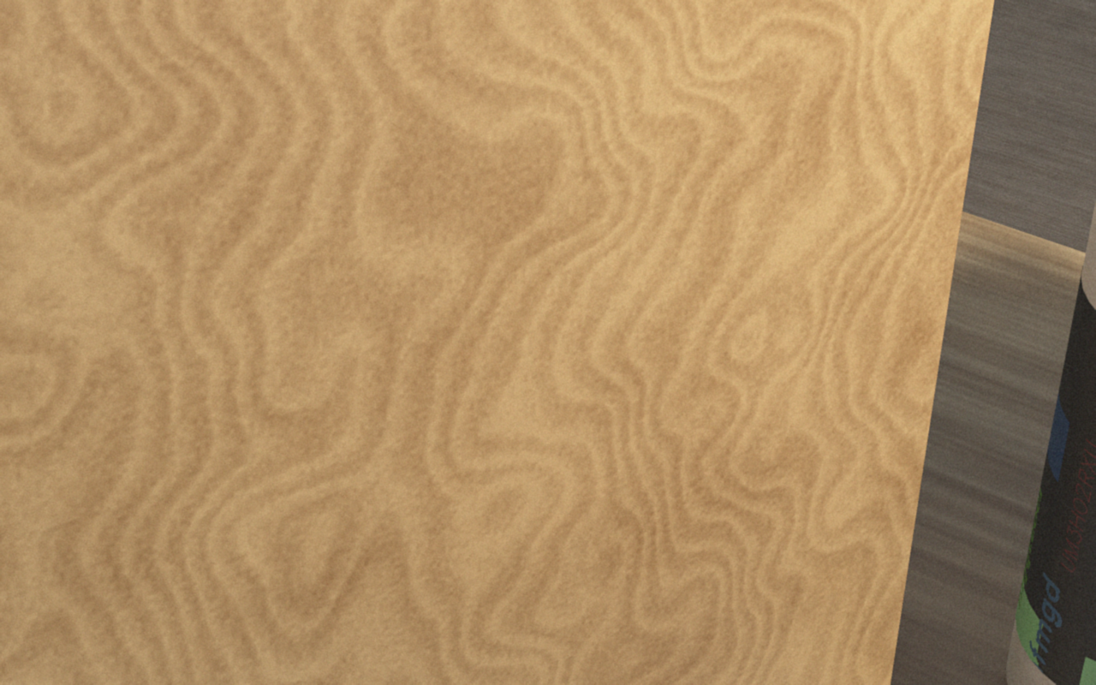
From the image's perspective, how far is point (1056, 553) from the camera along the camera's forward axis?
41.9cm

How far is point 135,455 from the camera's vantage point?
0.279 m

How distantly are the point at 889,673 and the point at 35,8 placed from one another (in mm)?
251

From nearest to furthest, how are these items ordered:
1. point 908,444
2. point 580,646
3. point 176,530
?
1. point 176,530
2. point 580,646
3. point 908,444

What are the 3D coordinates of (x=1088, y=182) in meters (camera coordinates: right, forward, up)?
(0.641, 2.407, 0.189)

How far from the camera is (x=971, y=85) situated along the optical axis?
0.349 metres

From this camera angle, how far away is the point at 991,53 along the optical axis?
2.706 m

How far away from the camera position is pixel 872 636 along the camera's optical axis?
0.413 meters

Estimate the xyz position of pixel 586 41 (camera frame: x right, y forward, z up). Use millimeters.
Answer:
(6, 292, 43)

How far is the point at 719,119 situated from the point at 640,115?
0.017 m

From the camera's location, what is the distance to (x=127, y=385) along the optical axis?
0.894 ft

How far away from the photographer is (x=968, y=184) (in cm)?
239.8

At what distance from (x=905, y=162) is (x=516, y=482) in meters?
0.088

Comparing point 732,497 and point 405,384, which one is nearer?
point 405,384

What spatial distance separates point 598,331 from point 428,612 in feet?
0.176

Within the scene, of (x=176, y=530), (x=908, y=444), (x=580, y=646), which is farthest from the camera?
(x=908, y=444)

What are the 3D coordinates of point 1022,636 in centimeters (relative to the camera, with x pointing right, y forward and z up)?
(10.3, 44.0, -6.4)

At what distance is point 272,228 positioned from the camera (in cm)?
27.4

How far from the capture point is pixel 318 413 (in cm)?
29.5

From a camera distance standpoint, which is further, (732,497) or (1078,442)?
(1078,442)

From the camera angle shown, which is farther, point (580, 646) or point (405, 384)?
point (580, 646)

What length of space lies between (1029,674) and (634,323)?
162 mm

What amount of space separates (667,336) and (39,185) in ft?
0.387
